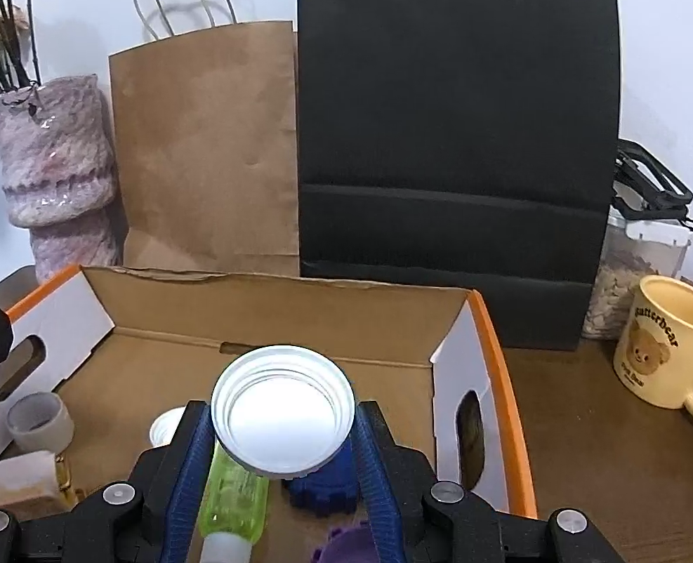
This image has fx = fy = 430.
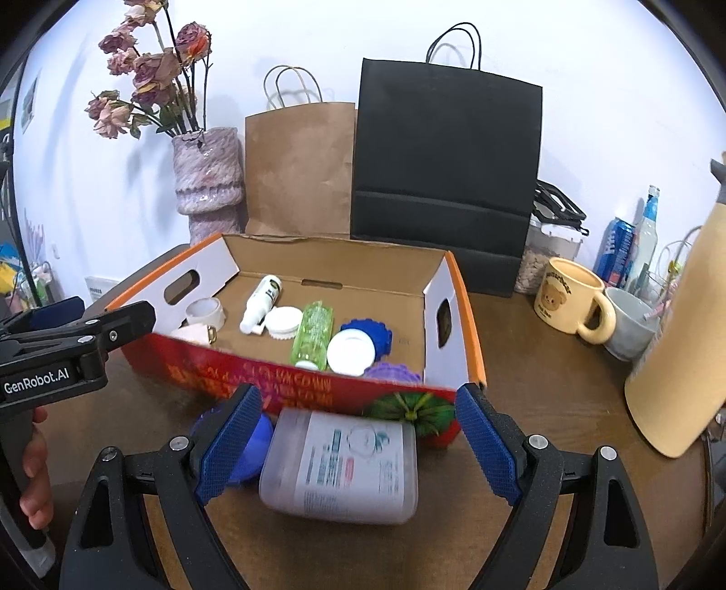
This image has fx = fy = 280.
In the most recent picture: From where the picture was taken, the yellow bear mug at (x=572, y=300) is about 11.2 inches away.
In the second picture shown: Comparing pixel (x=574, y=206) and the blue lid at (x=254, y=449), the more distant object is pixel (x=574, y=206).
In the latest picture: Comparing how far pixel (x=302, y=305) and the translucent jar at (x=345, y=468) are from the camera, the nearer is the translucent jar at (x=345, y=468).
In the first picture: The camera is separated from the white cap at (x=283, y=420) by 4.3 inches.
